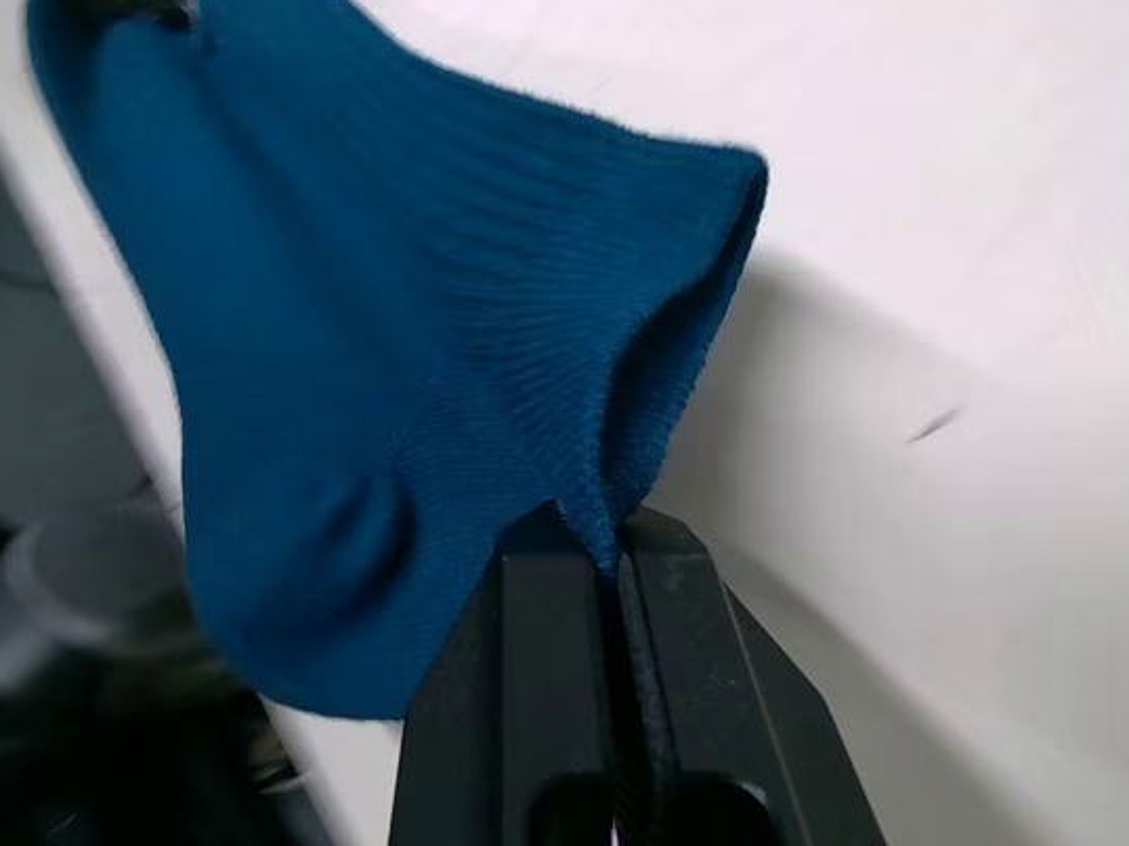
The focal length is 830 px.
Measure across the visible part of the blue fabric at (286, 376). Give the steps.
Real size ≈ 10.5 cm
Edge pixels: (195, 598), (417, 58)
Apparent size = √((417 - 195)² + (598 - 58)²) = 584 px
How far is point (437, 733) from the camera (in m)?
0.062
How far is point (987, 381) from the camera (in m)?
0.109
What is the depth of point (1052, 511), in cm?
10.1
